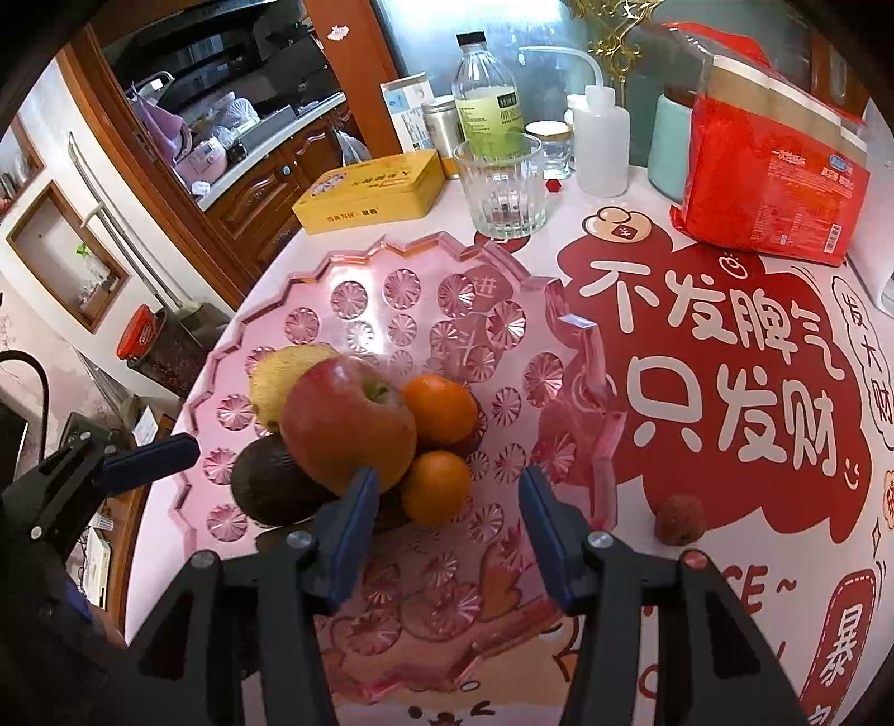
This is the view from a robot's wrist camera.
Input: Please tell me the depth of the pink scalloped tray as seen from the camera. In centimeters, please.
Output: 13.5 cm.
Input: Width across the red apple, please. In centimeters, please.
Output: 6.4 cm.
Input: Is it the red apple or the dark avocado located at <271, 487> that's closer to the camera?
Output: The red apple.
